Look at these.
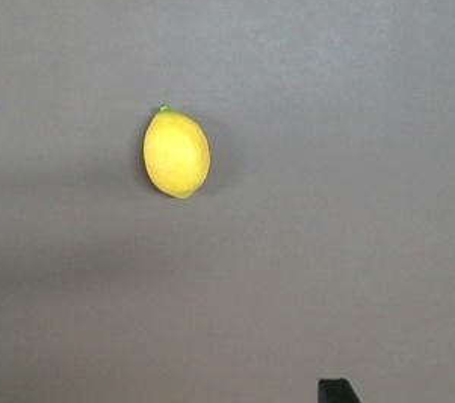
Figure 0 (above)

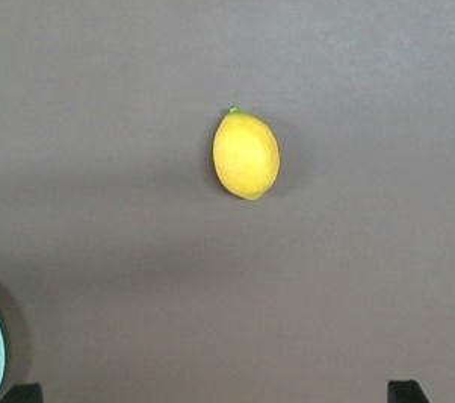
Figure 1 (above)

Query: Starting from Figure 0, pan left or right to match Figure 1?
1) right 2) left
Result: 2)
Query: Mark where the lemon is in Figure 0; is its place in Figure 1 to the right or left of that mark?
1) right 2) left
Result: 1)
